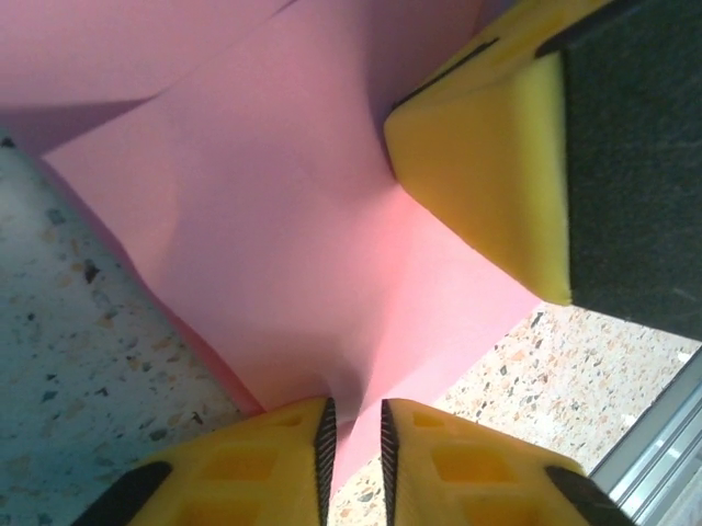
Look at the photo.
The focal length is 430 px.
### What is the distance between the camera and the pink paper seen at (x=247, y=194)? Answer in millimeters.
72 mm

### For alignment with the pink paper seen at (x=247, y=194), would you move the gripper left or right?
left

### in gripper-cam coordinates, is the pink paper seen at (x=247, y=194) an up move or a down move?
up

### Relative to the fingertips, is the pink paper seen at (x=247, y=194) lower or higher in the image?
higher

